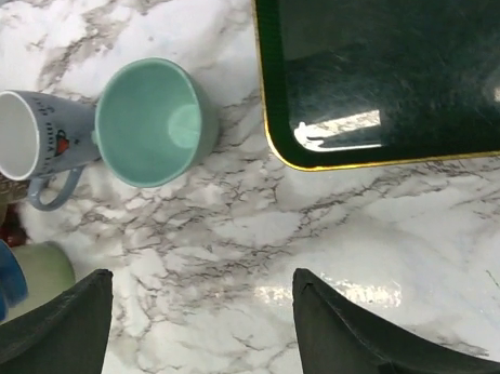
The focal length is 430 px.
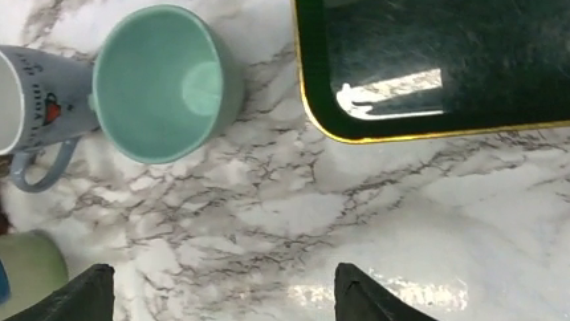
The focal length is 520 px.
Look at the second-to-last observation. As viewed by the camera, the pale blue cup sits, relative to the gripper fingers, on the left.
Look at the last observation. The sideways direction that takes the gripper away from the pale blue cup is right.
